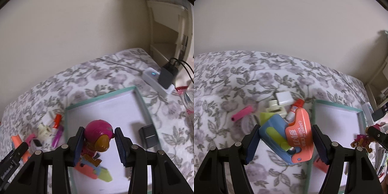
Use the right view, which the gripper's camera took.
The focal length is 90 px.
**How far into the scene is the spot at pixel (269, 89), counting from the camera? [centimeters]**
About 30.1 centimeters

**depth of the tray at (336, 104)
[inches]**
About 11.2 inches

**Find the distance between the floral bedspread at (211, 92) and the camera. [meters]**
About 0.252 meters

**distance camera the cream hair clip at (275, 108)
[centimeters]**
About 24.3 centimeters

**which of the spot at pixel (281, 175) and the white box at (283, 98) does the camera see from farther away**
The white box at (283, 98)

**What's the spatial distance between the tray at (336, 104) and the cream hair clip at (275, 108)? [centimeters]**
About 20.2 centimeters

